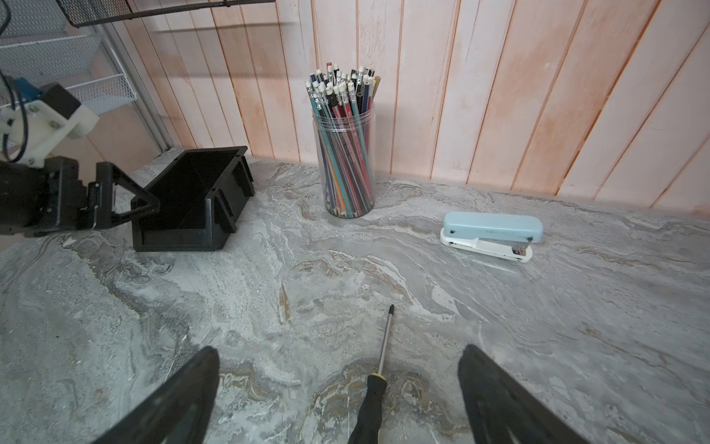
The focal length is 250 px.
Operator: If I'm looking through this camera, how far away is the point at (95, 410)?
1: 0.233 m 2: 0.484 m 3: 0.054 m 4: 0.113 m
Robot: 1
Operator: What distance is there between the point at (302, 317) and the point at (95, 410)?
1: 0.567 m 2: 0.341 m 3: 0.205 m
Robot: 3
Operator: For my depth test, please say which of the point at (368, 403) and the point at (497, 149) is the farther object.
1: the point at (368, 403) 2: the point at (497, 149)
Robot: 2
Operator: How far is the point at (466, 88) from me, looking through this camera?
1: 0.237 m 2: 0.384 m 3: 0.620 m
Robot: 2
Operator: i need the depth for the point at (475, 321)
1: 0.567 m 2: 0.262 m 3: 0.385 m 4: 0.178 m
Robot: 2
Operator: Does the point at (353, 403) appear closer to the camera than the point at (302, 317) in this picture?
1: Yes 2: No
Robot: 1
